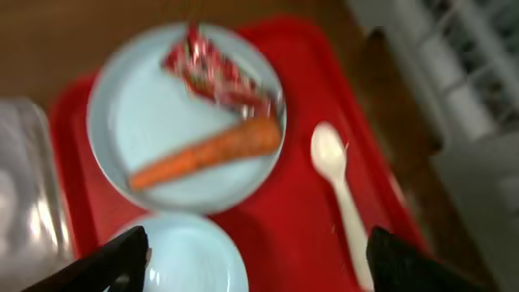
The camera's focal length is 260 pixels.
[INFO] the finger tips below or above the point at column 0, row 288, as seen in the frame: above
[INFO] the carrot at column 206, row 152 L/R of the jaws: left
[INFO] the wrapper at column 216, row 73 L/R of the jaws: left
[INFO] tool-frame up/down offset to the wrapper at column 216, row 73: 2.3 centimeters up
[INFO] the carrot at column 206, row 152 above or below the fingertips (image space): above
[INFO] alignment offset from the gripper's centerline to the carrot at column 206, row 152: 4.6 centimeters left, then 3.2 centimeters down
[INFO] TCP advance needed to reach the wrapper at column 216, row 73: 19.5 centimeters
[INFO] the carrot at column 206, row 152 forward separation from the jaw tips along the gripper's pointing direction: 13.1 centimeters
